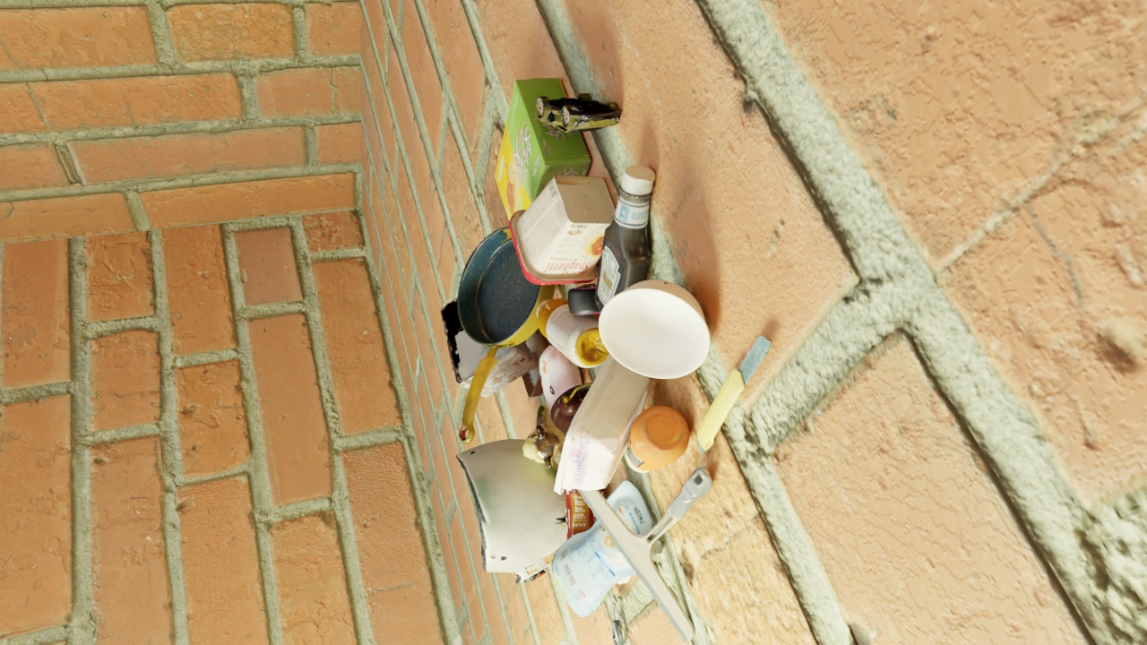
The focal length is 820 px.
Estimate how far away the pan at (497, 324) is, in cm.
129.8
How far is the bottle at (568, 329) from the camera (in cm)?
117.1
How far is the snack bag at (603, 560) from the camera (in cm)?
111.4
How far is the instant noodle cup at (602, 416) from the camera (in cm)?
99.4
